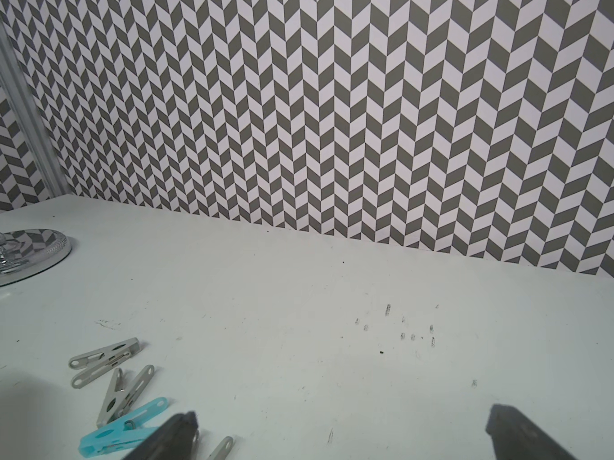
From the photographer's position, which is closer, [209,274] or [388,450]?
[388,450]

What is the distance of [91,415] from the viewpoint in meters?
0.24

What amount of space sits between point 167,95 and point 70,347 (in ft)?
1.37

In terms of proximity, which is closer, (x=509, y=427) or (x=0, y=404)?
(x=509, y=427)

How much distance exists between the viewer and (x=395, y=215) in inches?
18.73

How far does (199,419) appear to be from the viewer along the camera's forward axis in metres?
0.23

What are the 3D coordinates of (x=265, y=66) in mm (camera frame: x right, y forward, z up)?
(-62, 473, 232)

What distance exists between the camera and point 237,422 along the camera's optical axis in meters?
0.23

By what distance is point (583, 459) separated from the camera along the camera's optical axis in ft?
0.66

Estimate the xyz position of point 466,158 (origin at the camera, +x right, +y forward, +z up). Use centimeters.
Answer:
(22.0, 41.5, 9.0)

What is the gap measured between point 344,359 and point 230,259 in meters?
0.23

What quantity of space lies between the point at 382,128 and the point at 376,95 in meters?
0.04

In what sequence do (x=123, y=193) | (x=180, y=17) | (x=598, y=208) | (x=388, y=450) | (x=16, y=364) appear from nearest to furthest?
(x=388, y=450)
(x=16, y=364)
(x=598, y=208)
(x=180, y=17)
(x=123, y=193)

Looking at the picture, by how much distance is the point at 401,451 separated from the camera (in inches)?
8.30

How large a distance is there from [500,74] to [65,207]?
794 mm

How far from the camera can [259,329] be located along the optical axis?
321 mm

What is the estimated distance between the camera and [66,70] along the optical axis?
610 millimetres

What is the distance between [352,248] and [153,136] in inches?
17.13

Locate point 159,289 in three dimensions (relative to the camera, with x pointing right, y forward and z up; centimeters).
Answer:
(-18.8, 38.5, -7.2)

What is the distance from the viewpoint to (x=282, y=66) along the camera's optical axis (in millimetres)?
464

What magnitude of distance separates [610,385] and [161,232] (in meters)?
0.59

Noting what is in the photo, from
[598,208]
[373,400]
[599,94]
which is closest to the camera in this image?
[373,400]

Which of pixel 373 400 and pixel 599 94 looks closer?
pixel 373 400
